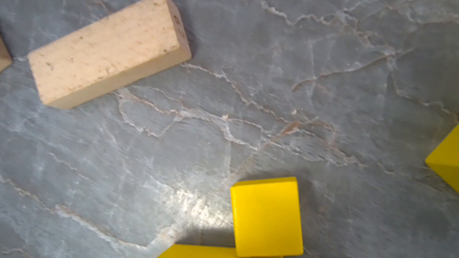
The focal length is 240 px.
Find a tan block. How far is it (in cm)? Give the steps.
Pixel: (133, 44)
Endpoints: (35, 82), (182, 23)
Size in pixels = √((182 - 35)² + (82 - 23)²) = 158 px
Actual size ≈ 7.6 cm
Distance = focal length × actual size / size in pixels = 240 × 7.6 / 158 = 11.5 cm
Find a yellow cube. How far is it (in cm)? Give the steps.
Pixel: (267, 222)
Endpoints: (233, 221), (300, 215)
Size in pixels = √((300 - 233)² + (221 - 215)²) = 67 px
Actual size ≈ 2.9 cm
Distance = focal length × actual size / size in pixels = 240 × 2.9 / 67 = 10.4 cm
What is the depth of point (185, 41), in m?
0.116
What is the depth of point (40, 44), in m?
0.131
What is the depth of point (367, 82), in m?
0.110
